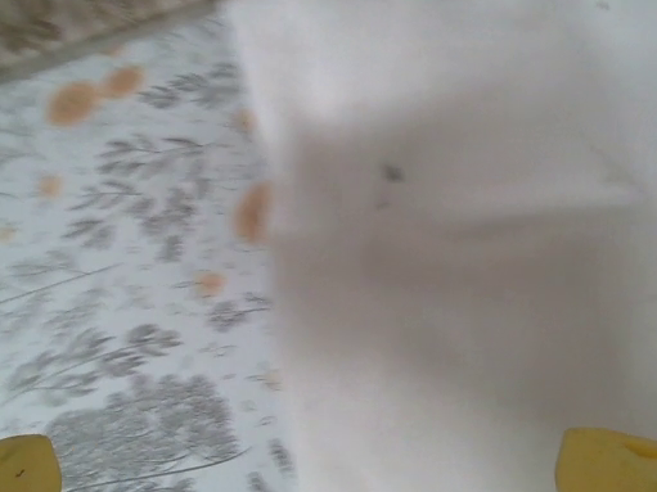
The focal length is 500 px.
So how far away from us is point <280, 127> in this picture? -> Approx. 196 millimeters
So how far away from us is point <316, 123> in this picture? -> Approx. 195 millimeters
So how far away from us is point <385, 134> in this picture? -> Approx. 196 millimeters
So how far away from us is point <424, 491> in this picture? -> Approx. 165 millimeters
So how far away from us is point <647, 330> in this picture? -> Approx. 161 millimeters
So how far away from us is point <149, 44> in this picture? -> Approx. 360 millimeters
